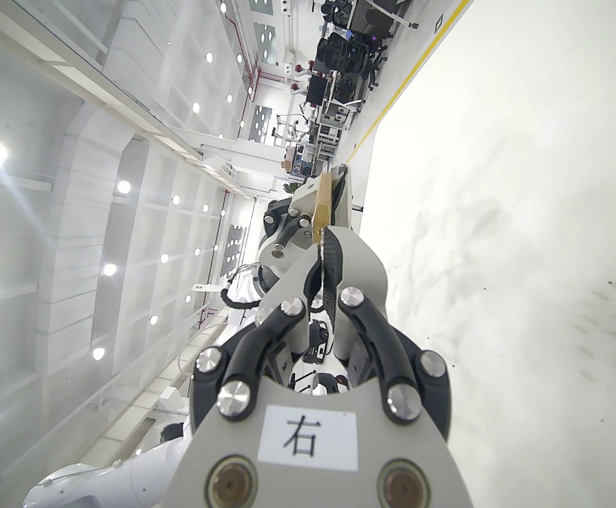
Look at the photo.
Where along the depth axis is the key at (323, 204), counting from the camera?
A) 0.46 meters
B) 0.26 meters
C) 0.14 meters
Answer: C
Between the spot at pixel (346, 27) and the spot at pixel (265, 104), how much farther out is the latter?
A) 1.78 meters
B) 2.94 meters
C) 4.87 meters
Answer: B
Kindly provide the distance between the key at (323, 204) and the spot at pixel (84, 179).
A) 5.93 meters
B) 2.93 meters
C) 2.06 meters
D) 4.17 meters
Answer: D
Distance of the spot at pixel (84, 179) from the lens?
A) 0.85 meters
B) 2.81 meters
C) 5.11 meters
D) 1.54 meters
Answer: B
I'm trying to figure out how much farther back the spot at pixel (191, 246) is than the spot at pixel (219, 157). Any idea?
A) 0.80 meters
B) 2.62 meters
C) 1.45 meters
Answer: A
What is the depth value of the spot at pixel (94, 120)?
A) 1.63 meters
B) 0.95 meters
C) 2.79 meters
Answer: C
